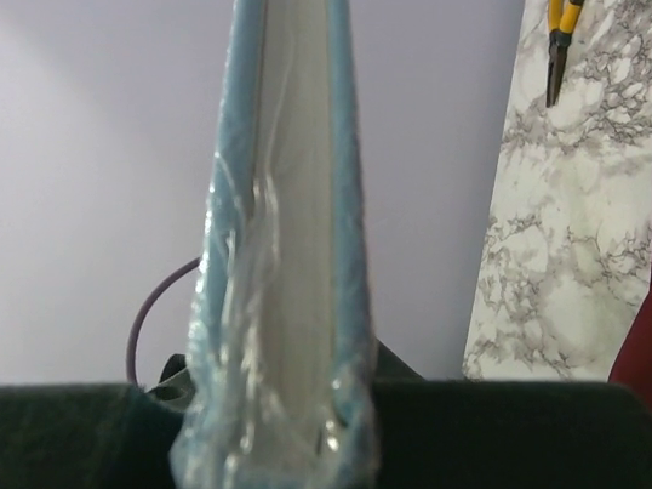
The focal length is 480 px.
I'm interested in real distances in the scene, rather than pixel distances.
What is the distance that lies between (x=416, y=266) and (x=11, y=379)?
691 mm

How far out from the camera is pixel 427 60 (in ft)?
2.43

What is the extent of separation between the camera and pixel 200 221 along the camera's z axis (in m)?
0.75

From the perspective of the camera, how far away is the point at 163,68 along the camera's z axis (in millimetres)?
740

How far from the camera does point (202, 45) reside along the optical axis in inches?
29.11

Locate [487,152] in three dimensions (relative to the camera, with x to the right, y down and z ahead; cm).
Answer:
(25.4, -14.5, 74.1)

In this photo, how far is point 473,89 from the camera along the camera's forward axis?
0.74 meters

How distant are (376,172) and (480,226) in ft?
0.60

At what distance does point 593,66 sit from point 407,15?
0.36 metres

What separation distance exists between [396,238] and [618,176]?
0.39m

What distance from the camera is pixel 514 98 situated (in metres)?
0.67

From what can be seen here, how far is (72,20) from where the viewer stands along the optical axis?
73.4 cm

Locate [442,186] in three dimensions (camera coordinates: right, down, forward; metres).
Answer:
(0.184, -0.092, 0.746)

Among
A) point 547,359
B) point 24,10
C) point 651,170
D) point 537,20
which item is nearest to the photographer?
point 651,170

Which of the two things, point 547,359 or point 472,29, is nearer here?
point 547,359

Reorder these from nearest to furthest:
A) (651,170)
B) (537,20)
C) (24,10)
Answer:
(651,170) < (537,20) < (24,10)

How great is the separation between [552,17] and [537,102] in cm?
9.6

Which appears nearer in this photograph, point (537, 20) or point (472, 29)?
point (537, 20)

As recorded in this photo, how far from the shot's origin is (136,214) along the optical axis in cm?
75.6

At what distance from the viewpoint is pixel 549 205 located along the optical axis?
506 millimetres

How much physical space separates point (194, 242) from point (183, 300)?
0.10 m

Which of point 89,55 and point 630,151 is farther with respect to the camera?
point 89,55

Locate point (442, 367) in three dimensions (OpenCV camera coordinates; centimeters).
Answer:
(18.7, 19.5, 75.6)
